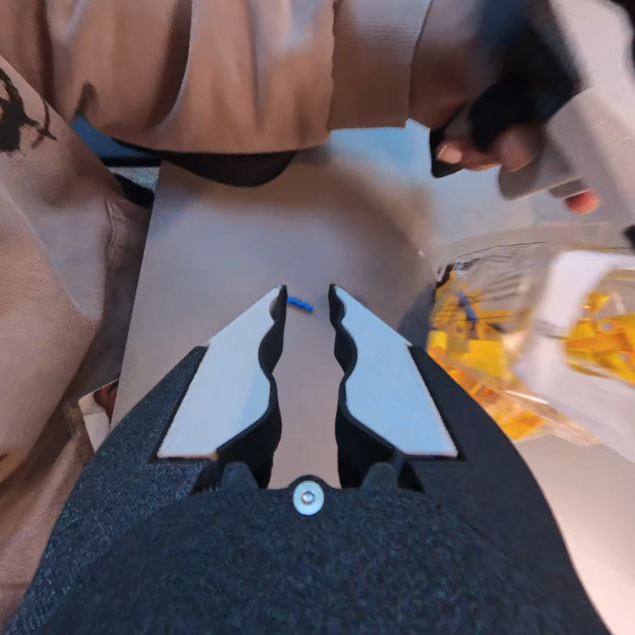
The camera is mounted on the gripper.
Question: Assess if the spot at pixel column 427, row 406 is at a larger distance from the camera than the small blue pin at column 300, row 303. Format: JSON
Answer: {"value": false}

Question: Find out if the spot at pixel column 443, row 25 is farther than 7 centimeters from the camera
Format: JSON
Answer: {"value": true}

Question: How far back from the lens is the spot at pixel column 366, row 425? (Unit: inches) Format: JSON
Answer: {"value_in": 2.7}

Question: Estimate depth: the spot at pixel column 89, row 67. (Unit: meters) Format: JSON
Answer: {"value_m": 0.176}

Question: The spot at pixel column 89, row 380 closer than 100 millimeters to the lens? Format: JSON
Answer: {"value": false}

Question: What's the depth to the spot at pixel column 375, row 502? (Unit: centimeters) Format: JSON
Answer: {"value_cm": 5.1}

